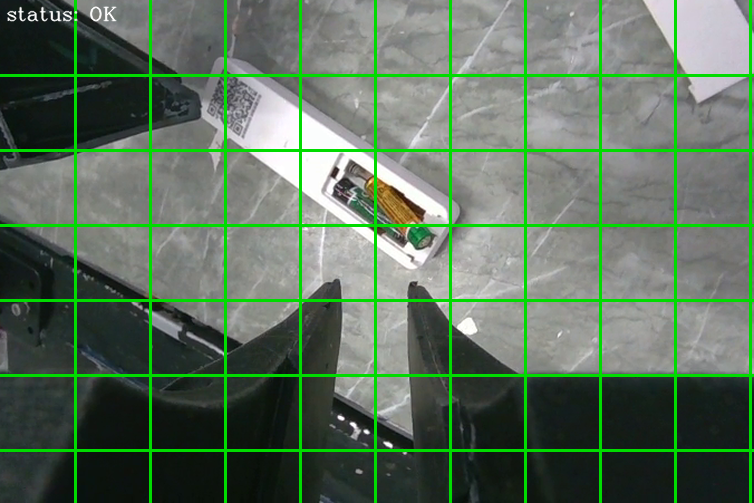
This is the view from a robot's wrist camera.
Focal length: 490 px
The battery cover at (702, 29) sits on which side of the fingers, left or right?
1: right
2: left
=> 1
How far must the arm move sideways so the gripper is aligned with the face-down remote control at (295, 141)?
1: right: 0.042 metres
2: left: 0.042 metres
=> 2
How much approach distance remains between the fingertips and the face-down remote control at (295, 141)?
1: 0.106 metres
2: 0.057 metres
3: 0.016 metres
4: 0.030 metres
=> 1
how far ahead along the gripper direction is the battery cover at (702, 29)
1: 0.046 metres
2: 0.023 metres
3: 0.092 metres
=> 3
